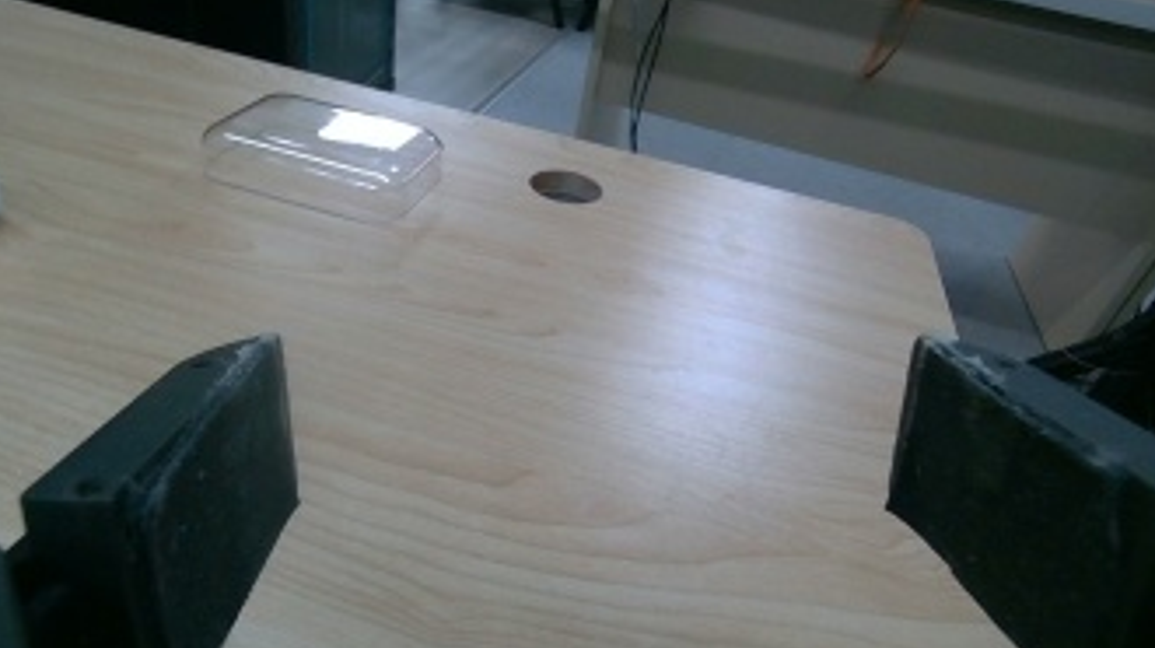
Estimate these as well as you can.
Sweeping your eyes across from the right edge, would the lid be seen after or before the midpoint?

after

To retreat from the lid, should a gripper at the image's centre head right or left in the picture?

right

